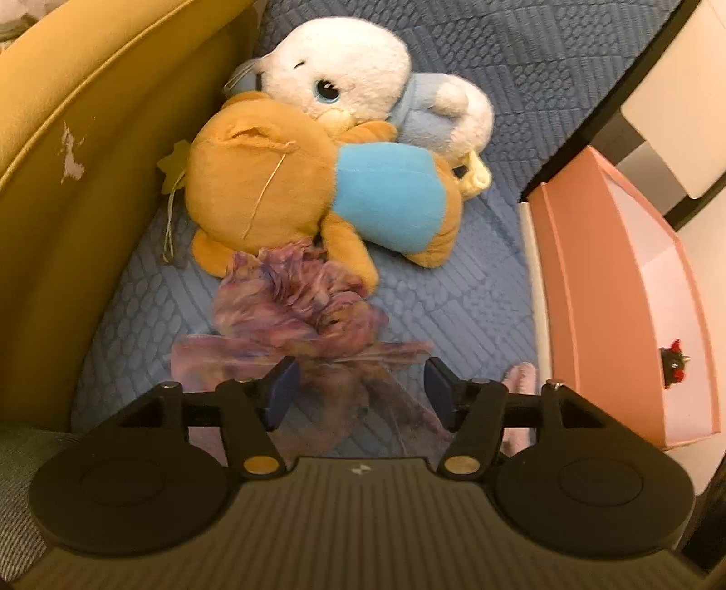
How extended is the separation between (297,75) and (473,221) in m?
0.236

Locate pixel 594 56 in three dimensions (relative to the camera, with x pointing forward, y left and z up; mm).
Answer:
(223, -239, 244)

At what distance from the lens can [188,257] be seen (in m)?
0.225

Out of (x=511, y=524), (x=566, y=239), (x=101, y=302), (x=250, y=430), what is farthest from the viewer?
(x=566, y=239)

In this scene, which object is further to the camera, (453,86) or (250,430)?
(453,86)

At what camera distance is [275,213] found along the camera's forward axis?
0.654 feet

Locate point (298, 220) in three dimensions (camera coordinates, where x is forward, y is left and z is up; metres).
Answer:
(0.210, 0.042, 0.045)

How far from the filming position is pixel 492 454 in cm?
6.3

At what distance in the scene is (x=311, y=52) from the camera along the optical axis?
0.703ft

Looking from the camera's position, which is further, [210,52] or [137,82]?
[210,52]

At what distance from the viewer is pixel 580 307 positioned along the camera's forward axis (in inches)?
11.51

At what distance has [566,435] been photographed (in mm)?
63

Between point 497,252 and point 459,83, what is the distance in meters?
0.184

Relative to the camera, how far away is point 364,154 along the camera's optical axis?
208mm

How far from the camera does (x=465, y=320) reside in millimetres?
296

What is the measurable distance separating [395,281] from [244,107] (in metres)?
0.179

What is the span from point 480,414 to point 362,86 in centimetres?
24.7
